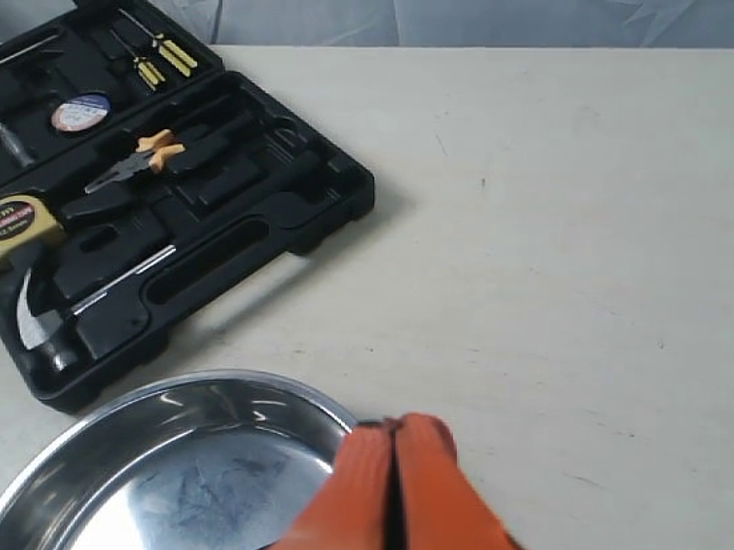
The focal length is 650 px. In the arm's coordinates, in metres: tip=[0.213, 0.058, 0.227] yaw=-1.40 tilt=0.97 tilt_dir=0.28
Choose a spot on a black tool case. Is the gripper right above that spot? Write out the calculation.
Black tool case: at (259, 187)
Where the gripper would land: below the image
Offset right in the image ≈ -0.135 m
Offset up in the image ≈ 0.302 m
Image right, in the arm's axes = (cos(yaw), sin(yaw)) = (cos(-1.40), sin(-1.40)) = (0.170, -0.985)
Image up, in the arm's axes = (-sin(yaw), cos(yaw)) = (0.985, 0.170)
Move = offset right × image right + offset up × image up = -0.135 × (0.170, -0.985) + 0.302 × (0.985, 0.170) = (0.275, 0.184) m
Goal = tip + move = (0.213, 0.058) + (0.275, 0.184) = (0.488, 0.242) m
Distance to move = √(0.275² + 0.184²) = 0.331 m
Lined up (within 0.02 m)? 0.331 ≥ 0.02, so no
